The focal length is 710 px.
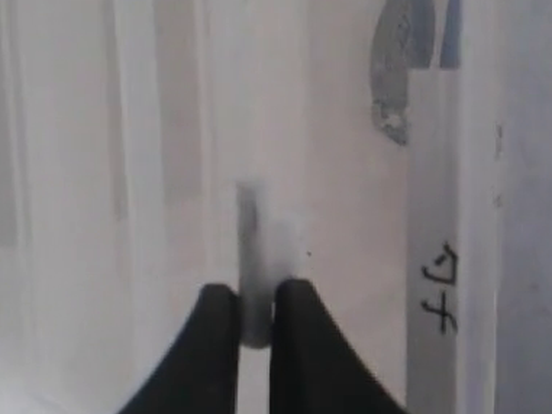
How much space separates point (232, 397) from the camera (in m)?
0.084

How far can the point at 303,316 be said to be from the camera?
0.342 ft

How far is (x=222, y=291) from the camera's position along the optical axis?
11.3cm

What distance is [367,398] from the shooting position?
8.5cm

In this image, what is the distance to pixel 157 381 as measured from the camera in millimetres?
87

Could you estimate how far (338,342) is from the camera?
0.098 meters

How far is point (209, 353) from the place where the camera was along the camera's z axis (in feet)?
0.306
